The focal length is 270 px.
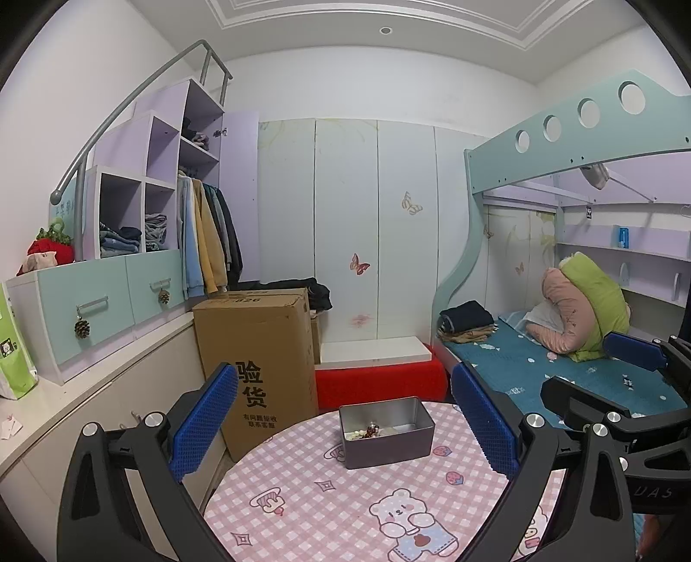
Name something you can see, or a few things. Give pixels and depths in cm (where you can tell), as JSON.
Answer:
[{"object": "bunk bed", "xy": [562, 368], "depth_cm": 101.2}, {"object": "grey metal tin", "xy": [385, 432]}, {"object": "tall cardboard box", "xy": [259, 363], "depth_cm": 99.0}, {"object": "pink checked cloth", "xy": [328, 497], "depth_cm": 29.9}]

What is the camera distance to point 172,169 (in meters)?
0.946

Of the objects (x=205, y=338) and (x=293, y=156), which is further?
(x=293, y=156)

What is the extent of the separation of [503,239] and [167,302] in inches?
81.00

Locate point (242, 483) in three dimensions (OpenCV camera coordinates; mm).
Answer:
(-163, 302, 314)

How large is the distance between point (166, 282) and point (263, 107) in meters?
1.341

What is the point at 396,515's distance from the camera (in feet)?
0.850

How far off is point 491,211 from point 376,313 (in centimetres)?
110.2

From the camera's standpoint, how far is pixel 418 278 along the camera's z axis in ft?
5.657

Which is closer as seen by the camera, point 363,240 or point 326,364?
point 326,364

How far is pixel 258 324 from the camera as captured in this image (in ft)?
3.126

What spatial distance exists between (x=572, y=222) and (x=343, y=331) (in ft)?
6.596

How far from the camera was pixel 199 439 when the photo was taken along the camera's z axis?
0.072 metres

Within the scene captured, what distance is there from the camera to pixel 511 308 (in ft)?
5.852

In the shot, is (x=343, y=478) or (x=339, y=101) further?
(x=339, y=101)

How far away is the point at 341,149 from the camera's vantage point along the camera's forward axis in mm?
1547

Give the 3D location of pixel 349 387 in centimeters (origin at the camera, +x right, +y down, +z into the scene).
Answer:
(1.3, 54.4, 142.3)

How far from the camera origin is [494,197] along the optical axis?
1.608 m
